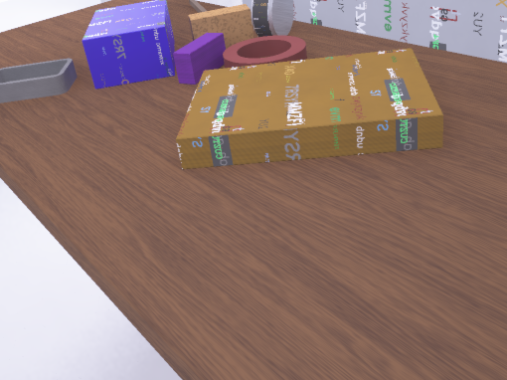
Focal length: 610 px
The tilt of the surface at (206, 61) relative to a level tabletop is 90 degrees.
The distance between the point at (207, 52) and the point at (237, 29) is 10.9 cm.
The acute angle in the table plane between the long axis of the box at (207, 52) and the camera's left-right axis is 61 degrees.
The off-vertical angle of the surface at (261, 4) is 30 degrees.
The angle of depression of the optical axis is 30 degrees.
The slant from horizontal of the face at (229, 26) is 90 degrees.
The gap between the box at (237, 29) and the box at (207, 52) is 3.9 cm.
